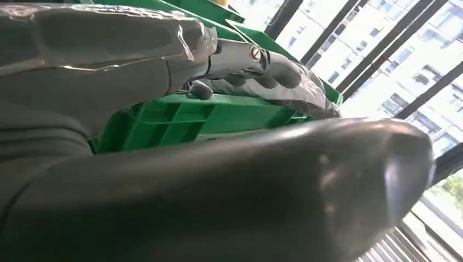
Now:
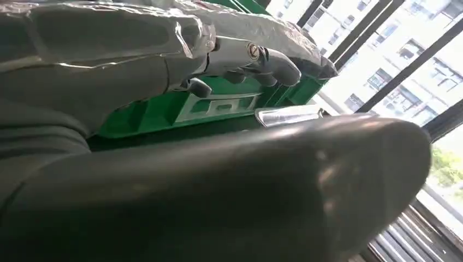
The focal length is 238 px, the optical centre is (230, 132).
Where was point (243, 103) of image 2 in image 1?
hidden
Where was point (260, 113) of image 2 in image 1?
hidden
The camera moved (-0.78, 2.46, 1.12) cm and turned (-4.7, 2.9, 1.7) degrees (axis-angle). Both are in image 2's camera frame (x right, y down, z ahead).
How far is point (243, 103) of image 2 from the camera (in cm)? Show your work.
Same point in image 1: hidden, so can't triangulate
Estimated depth ≈ 37.5 cm
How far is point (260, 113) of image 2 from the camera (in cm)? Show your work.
Same point in image 1: hidden, so can't triangulate
Estimated depth ≈ 24.6 cm
